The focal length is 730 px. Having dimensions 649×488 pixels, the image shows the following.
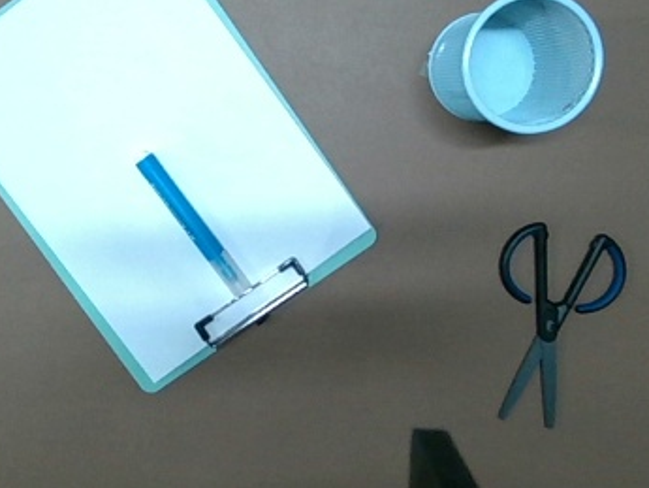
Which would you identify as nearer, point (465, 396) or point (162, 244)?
point (162, 244)

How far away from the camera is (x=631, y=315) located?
1.972 feet

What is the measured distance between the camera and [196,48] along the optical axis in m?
0.533

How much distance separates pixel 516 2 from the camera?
47.0 centimetres

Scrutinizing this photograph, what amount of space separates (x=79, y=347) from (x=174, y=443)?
4.24 inches

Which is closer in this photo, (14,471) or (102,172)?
(102,172)

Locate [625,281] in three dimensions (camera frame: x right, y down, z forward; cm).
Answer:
(23.2, 2.8, 59.5)

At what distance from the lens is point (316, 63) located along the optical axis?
54.5cm

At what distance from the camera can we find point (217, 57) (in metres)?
0.536

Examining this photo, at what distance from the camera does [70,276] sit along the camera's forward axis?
1.822 ft

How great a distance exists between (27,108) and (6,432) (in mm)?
259

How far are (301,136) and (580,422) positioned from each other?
31.8 cm

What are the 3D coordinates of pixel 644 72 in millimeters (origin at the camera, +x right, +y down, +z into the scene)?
(242, -131, 569)

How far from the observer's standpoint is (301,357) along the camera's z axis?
1.916 feet

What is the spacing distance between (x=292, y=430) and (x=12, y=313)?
0.240 meters

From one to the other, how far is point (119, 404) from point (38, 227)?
0.155m

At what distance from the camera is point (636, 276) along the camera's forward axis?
1.956 ft

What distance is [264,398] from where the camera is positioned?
587mm

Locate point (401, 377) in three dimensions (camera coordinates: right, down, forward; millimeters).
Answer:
(59, 104, 594)

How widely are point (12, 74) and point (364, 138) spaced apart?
0.273m
